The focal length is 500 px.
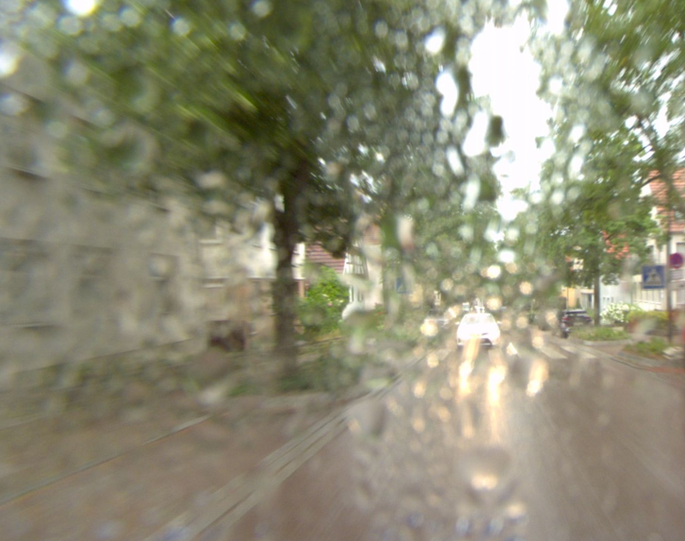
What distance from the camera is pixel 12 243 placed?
1007cm

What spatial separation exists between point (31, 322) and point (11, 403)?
83.2 inches

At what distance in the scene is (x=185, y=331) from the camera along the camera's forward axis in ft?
49.1

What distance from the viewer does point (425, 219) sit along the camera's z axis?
40777 millimetres

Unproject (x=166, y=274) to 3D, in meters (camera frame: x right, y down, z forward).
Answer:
(-4.15, 0.18, 14.67)

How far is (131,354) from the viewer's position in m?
12.7

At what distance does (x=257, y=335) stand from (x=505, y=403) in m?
12.6

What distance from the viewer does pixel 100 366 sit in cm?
1179

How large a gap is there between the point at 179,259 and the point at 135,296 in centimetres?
217

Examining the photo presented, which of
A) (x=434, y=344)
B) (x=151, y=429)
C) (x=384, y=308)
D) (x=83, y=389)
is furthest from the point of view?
(x=384, y=308)

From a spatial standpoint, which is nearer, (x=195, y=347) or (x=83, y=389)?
(x=83, y=389)

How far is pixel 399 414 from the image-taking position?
26.4 ft

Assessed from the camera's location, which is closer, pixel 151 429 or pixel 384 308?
pixel 151 429

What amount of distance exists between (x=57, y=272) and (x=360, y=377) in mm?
5746

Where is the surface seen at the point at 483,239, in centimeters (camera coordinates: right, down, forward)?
(1277, -288, 4316)

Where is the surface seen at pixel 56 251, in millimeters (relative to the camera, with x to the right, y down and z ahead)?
(-4833, -261, 10953)

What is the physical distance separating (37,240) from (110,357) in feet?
9.26

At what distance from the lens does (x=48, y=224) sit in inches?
428

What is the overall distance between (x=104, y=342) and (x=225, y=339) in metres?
7.34

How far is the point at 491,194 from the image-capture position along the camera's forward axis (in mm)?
10138

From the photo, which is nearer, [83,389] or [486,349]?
[83,389]

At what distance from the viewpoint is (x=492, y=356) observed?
61.5 ft

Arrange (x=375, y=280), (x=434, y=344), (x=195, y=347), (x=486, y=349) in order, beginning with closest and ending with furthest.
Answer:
(x=195, y=347) → (x=486, y=349) → (x=434, y=344) → (x=375, y=280)
